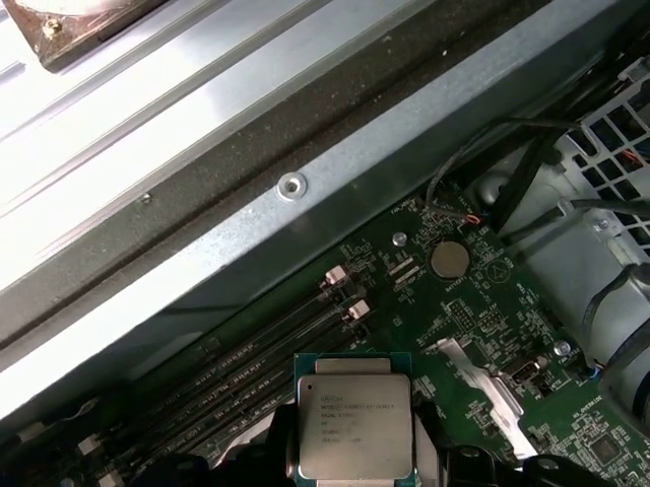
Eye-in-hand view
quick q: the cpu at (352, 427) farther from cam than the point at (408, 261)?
nope
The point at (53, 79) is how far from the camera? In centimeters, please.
I'd say 26.3 centimeters.
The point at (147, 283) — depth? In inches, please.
2.7 inches or so.
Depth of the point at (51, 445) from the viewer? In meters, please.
It's 0.210 meters away.
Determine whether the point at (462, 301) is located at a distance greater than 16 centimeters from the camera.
yep
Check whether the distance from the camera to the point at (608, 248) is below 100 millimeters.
nope
